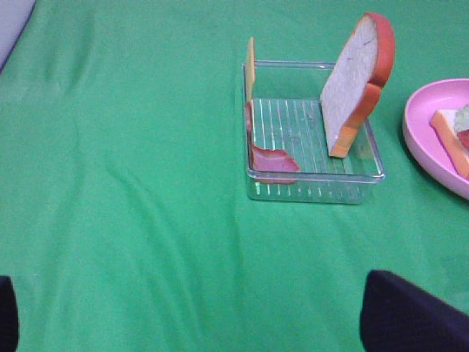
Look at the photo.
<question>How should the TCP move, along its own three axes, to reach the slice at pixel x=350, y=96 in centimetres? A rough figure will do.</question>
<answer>right by 18, up by 0, forward by 36</answer>
